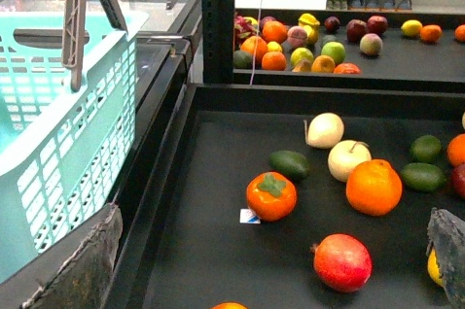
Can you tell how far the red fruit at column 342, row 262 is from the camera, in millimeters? Roughly 534 mm.
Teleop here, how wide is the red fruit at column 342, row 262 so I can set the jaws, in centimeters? Roughly 7.9 cm.
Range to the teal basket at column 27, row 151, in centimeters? Roughly 27.5 cm.
